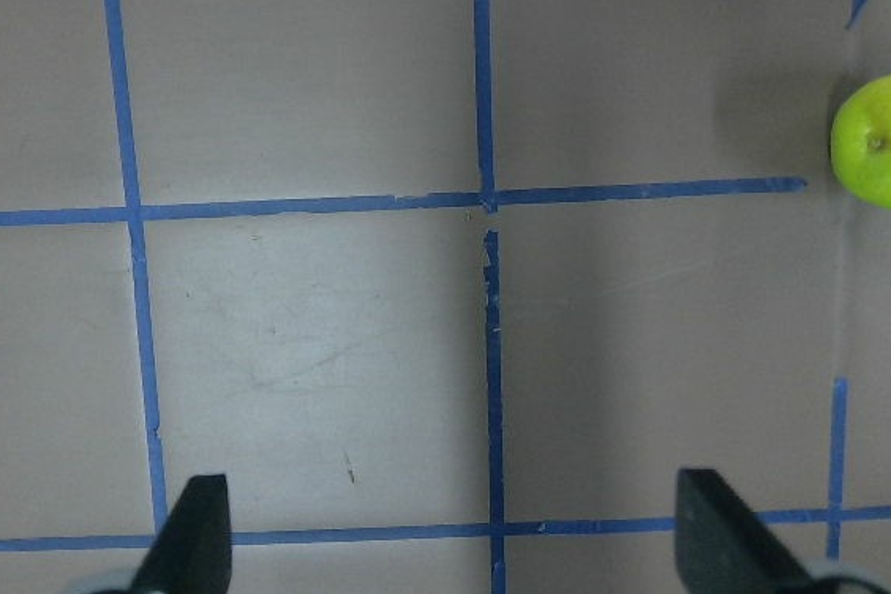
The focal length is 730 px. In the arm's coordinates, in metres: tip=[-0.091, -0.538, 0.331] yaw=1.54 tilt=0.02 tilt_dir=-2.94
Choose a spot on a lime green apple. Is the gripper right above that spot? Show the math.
Lime green apple: pixel (863, 125)
Spot straight below the gripper: (415, 260)
Gap right in the picture ≈ 0.274 m
Gap up in the picture ≈ 0.082 m
Picture right, in the arm's axes = (cos(yaw), sin(yaw)) = (cos(1.54), sin(1.54)) = (0.031, 1.000)
Picture up, in the arm's axes = (-sin(yaw), cos(yaw)) = (-1.000, 0.031)
Move = gap right * picture right + gap up * picture up = 0.274 * (0.031, 1.000) + 0.082 * (-1.000, 0.031) = (-0.074, 0.277) m
Target = tip + move = (-0.091, -0.538) + (-0.074, 0.277) = (-0.165, -0.261) m
Distance to move = sqrt((-0.074)^2 + 0.277^2) = 0.287 m
Lined up (within 0.02 m)? 0.287 >= 0.02, so no
